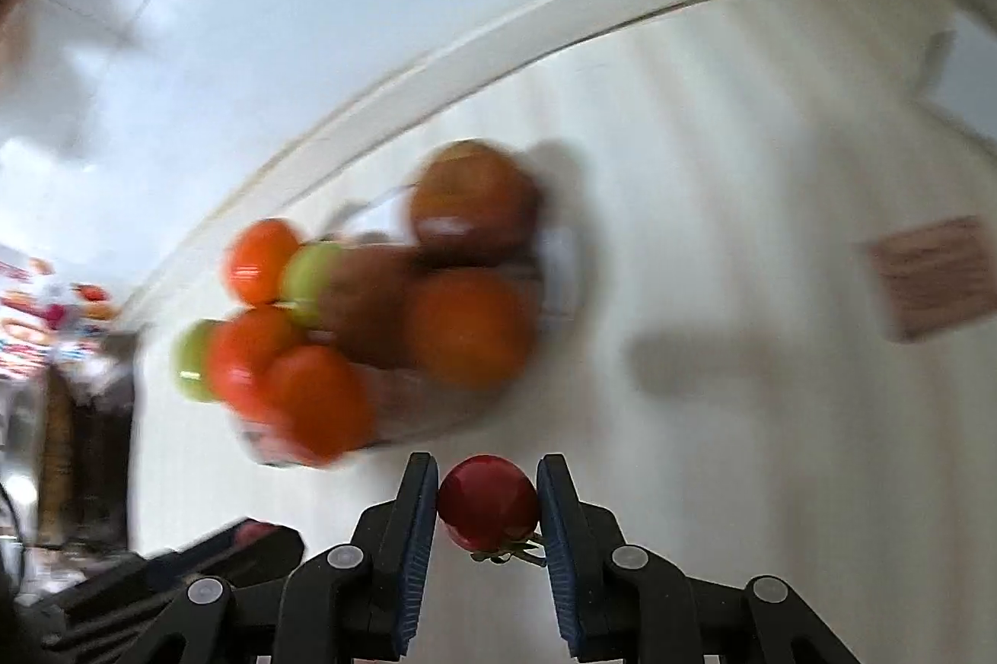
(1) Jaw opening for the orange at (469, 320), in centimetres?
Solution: Probably around 5.2 centimetres.
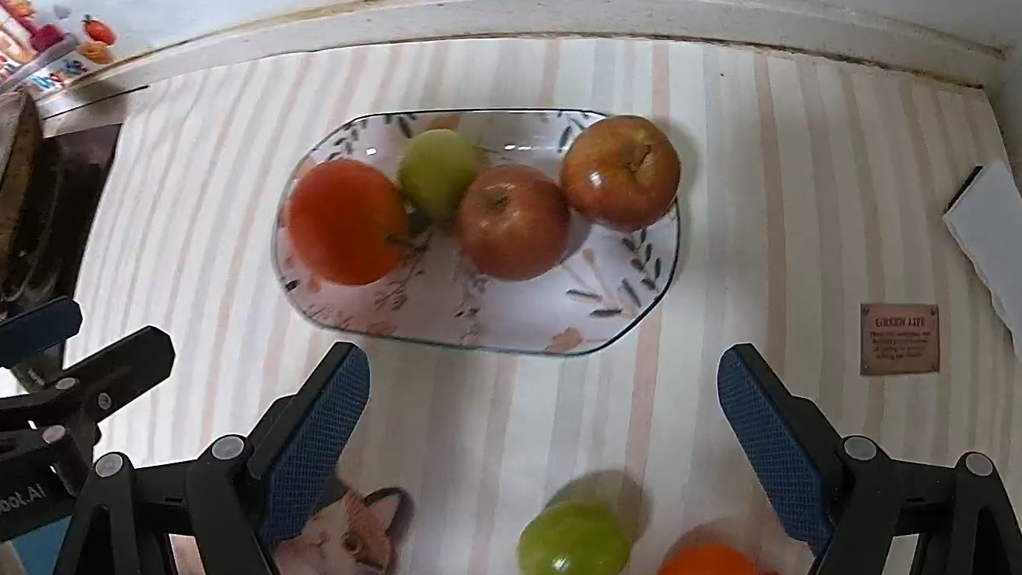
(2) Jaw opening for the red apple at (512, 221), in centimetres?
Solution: Probably around 6.0 centimetres.
